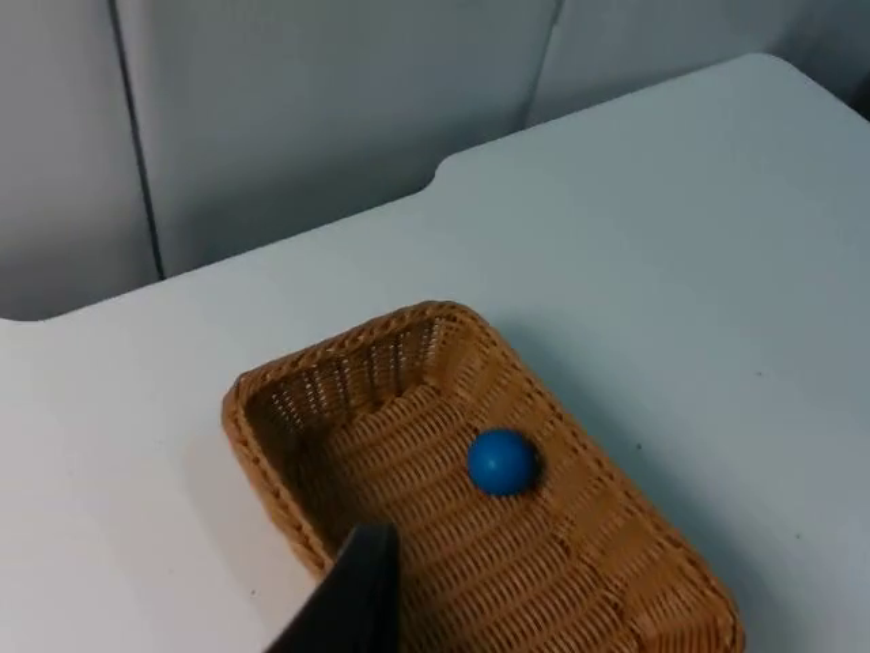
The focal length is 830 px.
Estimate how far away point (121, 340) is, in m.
0.622
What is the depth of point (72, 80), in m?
0.549
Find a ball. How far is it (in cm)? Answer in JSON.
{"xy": [502, 461], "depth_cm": 54.4}
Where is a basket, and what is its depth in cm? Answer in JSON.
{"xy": [328, 357], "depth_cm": 54.7}
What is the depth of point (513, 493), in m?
0.553
